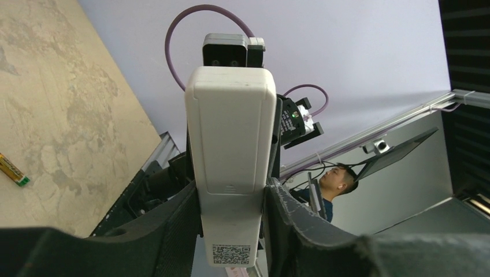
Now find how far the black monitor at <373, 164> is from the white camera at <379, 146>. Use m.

0.10

